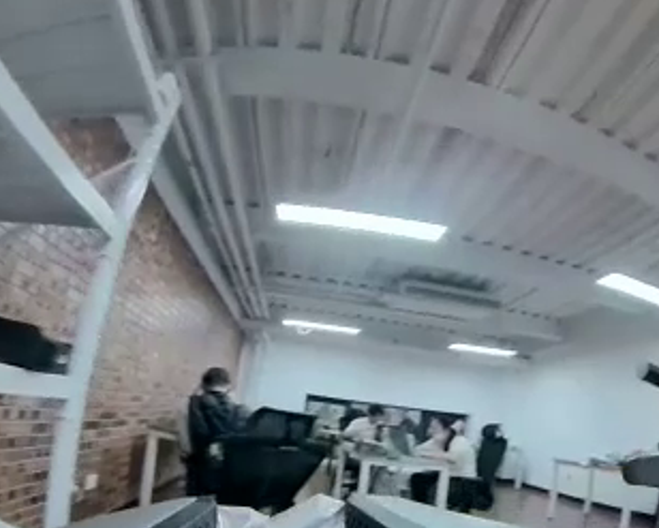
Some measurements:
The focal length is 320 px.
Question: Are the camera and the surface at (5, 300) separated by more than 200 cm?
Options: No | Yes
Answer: No

